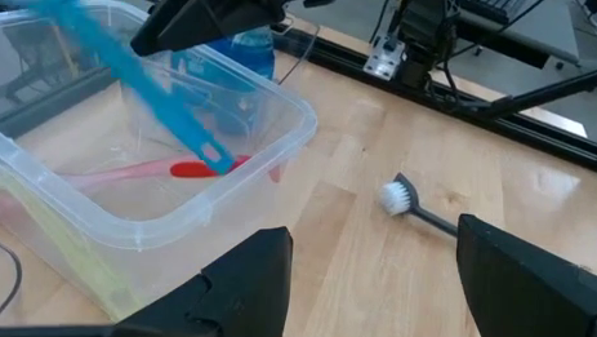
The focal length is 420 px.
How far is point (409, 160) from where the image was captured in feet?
1.856

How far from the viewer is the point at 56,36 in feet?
1.246

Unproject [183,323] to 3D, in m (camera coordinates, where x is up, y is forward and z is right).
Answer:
(-0.022, 0.061, -0.016)

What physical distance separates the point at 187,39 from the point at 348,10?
121.56 inches

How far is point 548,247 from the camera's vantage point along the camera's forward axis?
489 millimetres

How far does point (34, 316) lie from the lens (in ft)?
1.046

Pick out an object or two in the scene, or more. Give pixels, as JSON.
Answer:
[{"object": "blue long-handled brush", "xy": [128, 61]}]

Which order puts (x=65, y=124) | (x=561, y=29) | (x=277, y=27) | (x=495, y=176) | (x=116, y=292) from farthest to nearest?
(x=561, y=29) → (x=277, y=27) → (x=495, y=176) → (x=65, y=124) → (x=116, y=292)

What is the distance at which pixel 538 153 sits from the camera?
0.658 meters

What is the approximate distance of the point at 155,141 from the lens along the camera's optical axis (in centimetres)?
49.1

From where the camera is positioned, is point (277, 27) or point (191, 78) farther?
point (277, 27)

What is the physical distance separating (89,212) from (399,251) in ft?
1.018

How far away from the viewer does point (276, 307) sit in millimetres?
90

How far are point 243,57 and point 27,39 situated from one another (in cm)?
19.6

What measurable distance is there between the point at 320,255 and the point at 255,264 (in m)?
0.340

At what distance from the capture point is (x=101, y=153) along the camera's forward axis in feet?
1.503

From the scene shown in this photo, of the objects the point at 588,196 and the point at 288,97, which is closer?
the point at 288,97

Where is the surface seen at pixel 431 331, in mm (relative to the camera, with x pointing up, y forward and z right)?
(-147, 371, 120)
